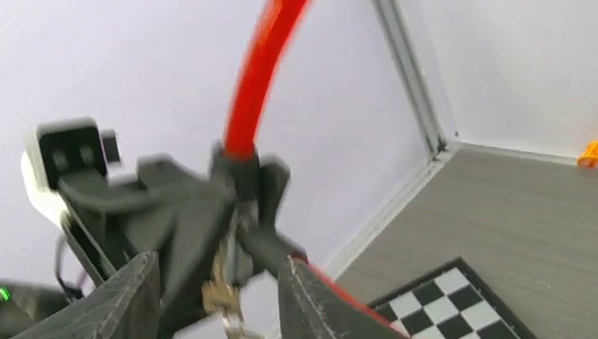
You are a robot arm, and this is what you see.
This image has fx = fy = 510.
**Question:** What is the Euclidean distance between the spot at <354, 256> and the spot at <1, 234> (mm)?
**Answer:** 550 millimetres.

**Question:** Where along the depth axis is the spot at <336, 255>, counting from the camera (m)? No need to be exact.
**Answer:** 0.92 metres.

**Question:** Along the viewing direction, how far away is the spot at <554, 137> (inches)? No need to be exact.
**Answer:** 34 inches.

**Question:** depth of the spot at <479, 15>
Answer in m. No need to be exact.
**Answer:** 0.82 metres.

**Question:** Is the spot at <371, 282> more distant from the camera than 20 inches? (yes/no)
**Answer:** Yes.

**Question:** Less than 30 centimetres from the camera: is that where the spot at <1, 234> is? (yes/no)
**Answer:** No.

